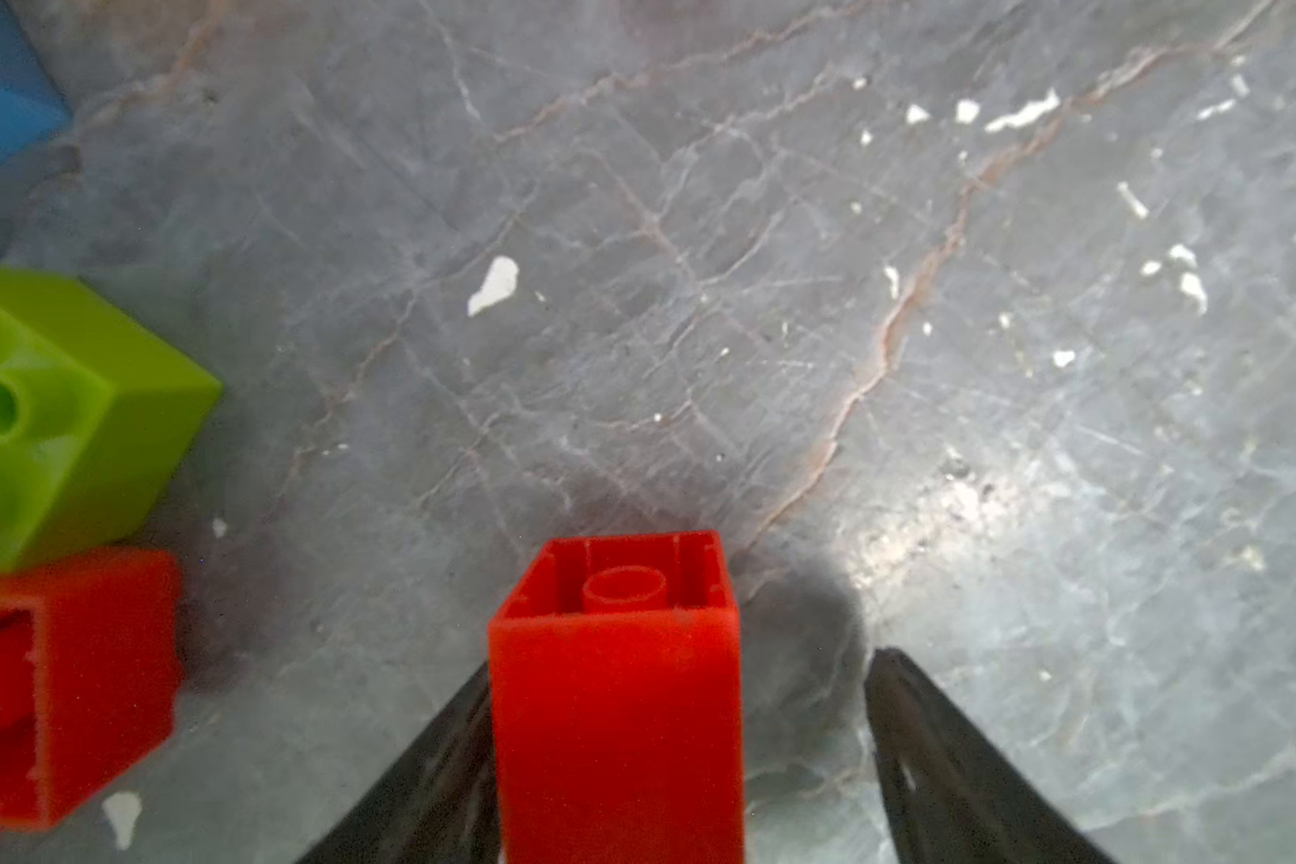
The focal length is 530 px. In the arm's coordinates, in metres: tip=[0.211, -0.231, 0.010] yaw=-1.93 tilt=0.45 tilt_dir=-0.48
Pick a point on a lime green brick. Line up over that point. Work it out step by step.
Lime green brick: at (73, 407)
Going straight down, the gripper lands at: (689, 693)
Error right in the picture ≈ -0.087 m
Error up in the picture ≈ 0.050 m
Picture right, in the arm's axes = (cos(yaw), sin(yaw)) = (cos(-1.93), sin(-1.93)) = (-0.352, -0.936)
Picture up, in the arm's axes = (-sin(yaw), cos(yaw)) = (0.936, -0.352)
Move = error right × picture right + error up × picture up = -0.087 × (-0.352, -0.936) + 0.050 × (0.936, -0.352) = (0.077, 0.064) m
New position = tip + move = (0.211, -0.231) + (0.077, 0.064) = (0.288, -0.167) m
Length of the move = √(0.077² + 0.064²) = 0.100 m
Already lined up (within 0.02 m)? 0.100 ≥ 0.02, so no
